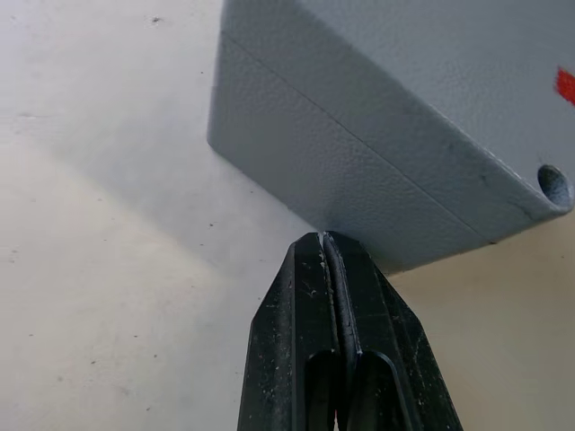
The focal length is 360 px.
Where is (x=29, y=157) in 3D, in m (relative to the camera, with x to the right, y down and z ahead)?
(-0.067, -0.015, 0.090)

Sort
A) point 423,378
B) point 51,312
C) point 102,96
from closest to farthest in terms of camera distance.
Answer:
1. point 423,378
2. point 51,312
3. point 102,96

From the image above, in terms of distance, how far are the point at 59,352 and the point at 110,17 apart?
99 millimetres

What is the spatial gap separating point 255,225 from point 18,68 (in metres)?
0.08

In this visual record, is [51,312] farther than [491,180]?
Yes

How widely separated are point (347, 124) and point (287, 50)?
1.6 cm

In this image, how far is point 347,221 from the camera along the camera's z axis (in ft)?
0.28

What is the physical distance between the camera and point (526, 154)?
0.06 meters

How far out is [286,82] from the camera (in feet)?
0.21

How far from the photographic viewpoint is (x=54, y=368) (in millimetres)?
77

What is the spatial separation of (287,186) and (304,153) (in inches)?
0.73

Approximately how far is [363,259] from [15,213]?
84 mm

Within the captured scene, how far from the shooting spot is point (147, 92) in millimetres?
105

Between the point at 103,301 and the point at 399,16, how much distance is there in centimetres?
8.7

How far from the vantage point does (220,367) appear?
0.280ft

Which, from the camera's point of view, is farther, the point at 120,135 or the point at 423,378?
the point at 120,135

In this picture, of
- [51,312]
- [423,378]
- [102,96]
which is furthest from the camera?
[102,96]

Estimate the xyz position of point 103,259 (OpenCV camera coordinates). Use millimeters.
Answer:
(-45, 11, 86)

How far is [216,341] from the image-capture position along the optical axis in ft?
0.29

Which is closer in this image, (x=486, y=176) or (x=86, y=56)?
(x=486, y=176)

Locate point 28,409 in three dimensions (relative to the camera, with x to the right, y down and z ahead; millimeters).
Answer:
(-55, 41, 74)

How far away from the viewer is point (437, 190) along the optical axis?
64 mm

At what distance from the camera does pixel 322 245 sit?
0.304 ft
